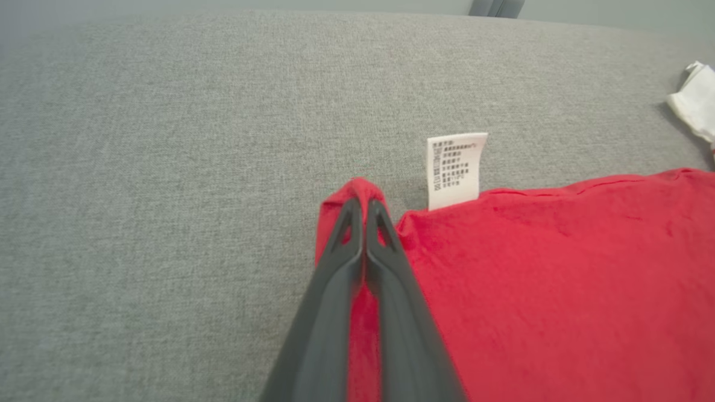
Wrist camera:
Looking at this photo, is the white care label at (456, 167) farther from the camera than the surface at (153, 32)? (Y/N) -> N
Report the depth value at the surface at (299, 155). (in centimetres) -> 15.2
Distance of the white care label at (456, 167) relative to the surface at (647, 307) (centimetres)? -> 10.5
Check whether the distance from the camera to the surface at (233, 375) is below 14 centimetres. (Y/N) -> Y
